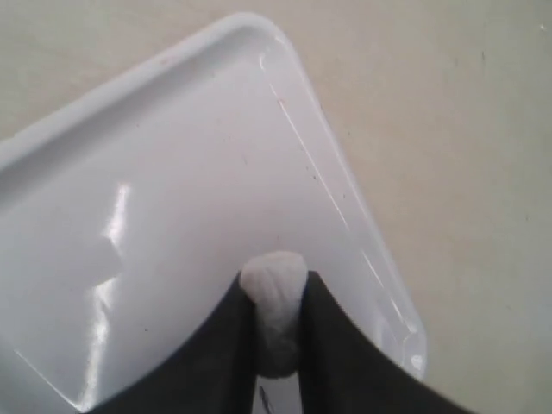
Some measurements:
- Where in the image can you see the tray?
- <172, 155>
